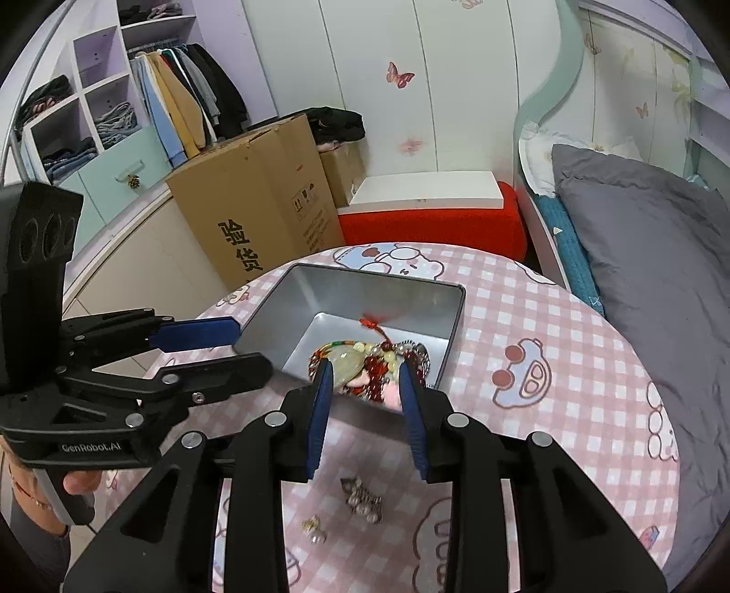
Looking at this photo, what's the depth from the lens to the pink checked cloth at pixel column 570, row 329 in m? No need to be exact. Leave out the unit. 0.20
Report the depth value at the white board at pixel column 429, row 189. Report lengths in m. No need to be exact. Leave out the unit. 1.09
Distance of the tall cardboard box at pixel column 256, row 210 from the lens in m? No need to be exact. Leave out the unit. 0.75
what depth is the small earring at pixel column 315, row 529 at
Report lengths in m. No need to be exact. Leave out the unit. 0.14
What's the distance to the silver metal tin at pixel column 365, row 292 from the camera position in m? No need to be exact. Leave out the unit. 0.22
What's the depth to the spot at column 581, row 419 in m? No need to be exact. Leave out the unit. 0.15
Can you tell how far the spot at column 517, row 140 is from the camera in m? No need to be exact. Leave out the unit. 0.96
